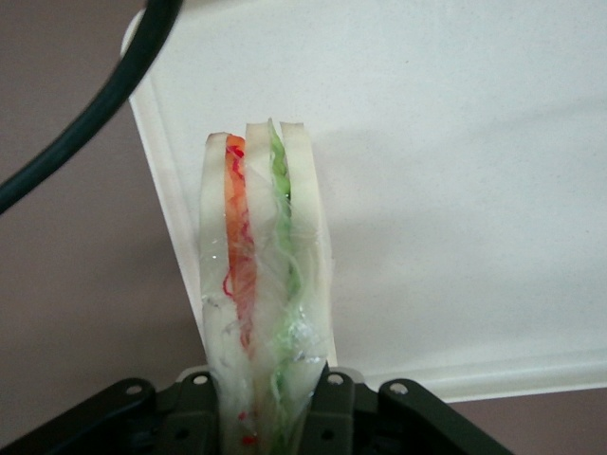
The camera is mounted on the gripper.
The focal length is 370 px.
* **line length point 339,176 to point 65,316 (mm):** 222
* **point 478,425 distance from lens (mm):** 246
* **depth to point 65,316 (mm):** 267
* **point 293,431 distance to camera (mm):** 103
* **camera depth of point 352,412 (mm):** 98
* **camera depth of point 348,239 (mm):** 226
